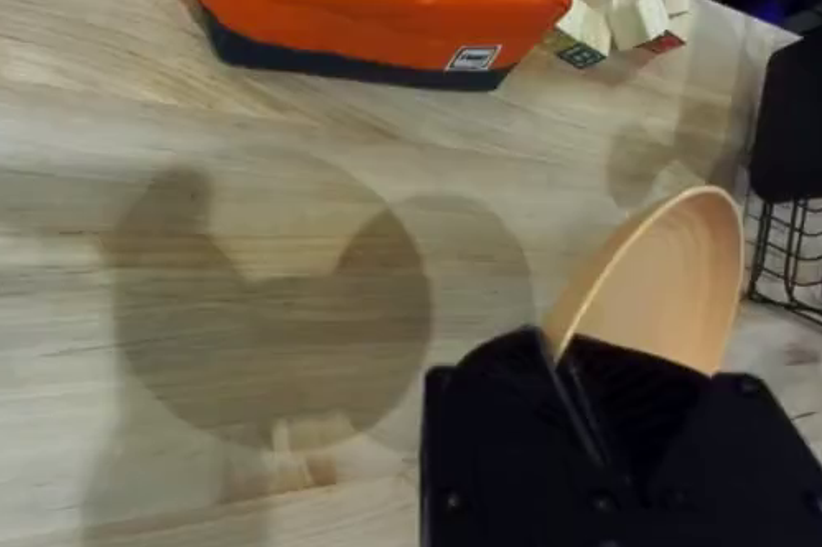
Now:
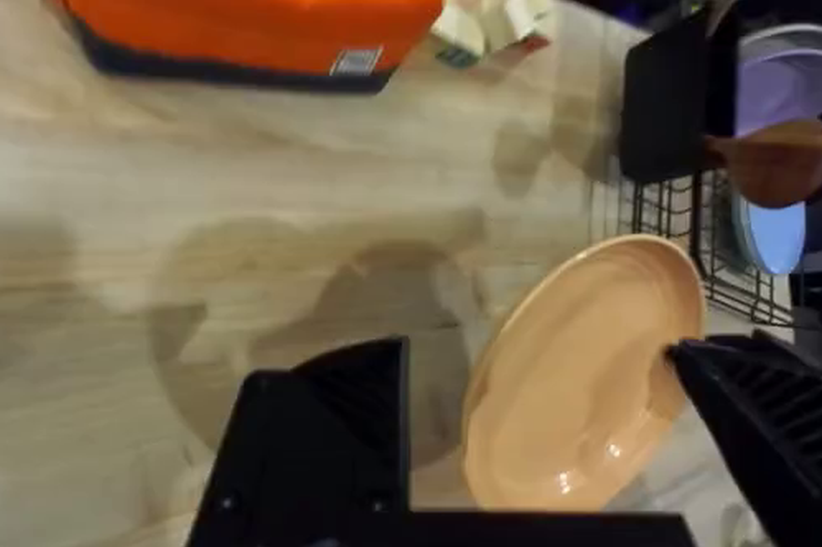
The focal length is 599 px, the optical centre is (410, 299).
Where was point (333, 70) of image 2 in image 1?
[449, 66]
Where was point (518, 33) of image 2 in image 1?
[649, 33]
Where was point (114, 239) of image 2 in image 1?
[224, 224]
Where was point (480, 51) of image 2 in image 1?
[605, 50]
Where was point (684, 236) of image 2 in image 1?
[816, 261]
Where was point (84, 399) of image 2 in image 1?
[184, 375]
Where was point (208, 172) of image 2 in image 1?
[317, 163]
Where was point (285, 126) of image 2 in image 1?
[396, 120]
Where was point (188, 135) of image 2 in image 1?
[301, 126]
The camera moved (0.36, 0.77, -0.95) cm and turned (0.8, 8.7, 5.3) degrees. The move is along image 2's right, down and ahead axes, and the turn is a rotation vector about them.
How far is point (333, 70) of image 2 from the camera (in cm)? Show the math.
Same point in image 1: (449, 66)
Lens distortion: small
Corrected for the turn = (449, 66) rotated by (-0.8, -8.7, -5.3) degrees = (337, 76)
Parallax in y = 76 − 70 = 6 px, too small to triangulate
Estimated depth ≈ 39.6 cm
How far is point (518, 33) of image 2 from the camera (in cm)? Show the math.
Same point in image 1: (649, 33)
Lens distortion: small
Corrected for the turn = (649, 33) rotated by (-0.8, -8.7, -5.3) degrees = (524, 38)
Parallax in x = 524 − 518 = 6 px, too small to triangulate
Estimated depth ≈ 48.0 cm
